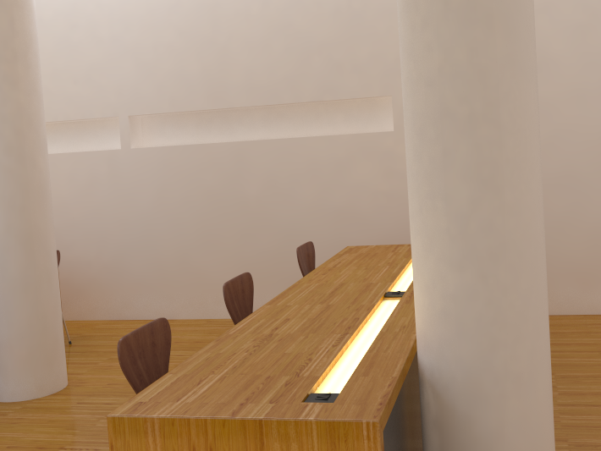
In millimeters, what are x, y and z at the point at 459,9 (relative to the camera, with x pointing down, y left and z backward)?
(-629, -462, -2141)

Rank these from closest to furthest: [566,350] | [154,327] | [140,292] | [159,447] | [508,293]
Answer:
1. [159,447]
2. [508,293]
3. [154,327]
4. [566,350]
5. [140,292]

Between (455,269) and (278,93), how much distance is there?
12.0 feet

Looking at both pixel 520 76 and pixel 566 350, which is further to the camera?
pixel 566 350

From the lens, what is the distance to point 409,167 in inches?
93.0

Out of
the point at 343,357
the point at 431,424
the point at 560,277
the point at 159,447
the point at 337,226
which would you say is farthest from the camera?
the point at 337,226

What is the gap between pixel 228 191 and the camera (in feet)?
19.2

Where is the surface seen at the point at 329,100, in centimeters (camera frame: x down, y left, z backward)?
(-93, -22, -555)

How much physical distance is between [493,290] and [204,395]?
90 cm

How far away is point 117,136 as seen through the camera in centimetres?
629

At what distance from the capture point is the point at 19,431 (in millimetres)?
3825

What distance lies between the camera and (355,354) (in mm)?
2601

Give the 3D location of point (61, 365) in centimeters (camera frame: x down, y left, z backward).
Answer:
(81, 138, -446)

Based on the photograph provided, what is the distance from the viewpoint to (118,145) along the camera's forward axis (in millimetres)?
6299

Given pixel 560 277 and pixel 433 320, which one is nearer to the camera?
pixel 433 320

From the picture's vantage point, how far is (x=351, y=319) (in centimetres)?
302

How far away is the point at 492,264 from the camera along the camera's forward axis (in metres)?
2.21

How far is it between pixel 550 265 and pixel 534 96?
129 inches

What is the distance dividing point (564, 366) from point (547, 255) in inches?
50.8

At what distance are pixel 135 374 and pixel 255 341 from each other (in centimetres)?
43

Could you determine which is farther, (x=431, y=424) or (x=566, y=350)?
(x=566, y=350)

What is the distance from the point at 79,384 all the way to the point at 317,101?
8.54 feet

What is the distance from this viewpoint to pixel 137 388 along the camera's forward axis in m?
2.69
